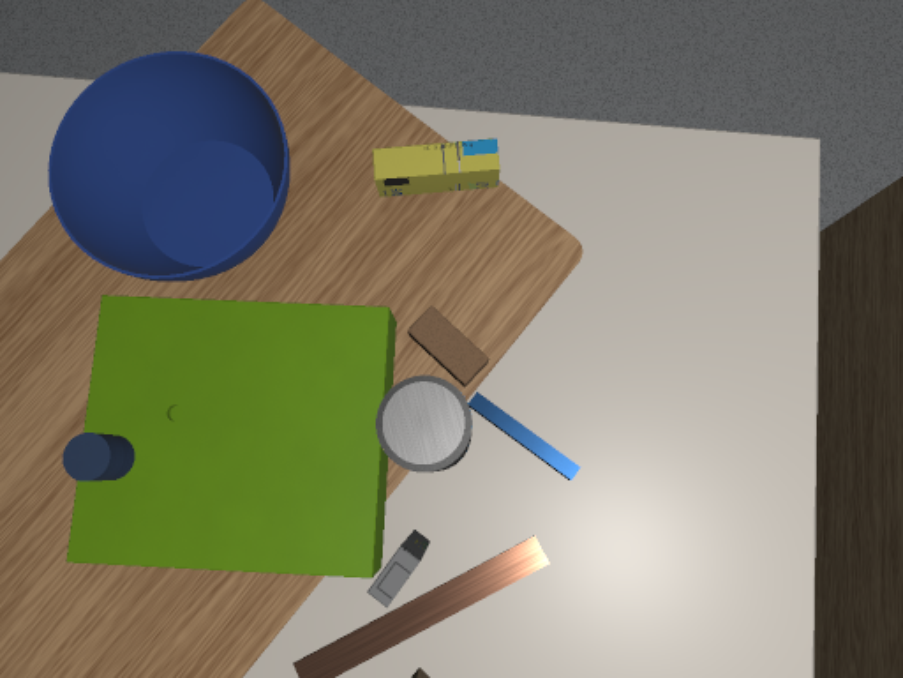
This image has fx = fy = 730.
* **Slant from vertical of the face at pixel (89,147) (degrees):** 17°
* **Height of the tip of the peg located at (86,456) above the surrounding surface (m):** 0.034 meters
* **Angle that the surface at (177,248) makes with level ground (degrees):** 1°
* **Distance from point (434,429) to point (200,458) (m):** 0.177 meters
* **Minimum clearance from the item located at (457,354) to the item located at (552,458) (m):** 0.009 meters
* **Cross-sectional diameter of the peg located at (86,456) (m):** 0.029 meters
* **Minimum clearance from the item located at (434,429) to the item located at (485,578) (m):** 0.069 meters
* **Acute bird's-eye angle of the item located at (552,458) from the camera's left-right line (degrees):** 36°
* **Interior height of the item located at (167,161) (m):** 0.075 meters
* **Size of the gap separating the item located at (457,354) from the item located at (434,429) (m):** 0.013 meters
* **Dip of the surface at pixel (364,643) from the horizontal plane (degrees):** 0°
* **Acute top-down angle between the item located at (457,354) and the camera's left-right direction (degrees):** 43°
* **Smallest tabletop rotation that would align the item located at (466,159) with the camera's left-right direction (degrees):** 5°
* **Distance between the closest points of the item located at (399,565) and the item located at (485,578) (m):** 0.016 meters
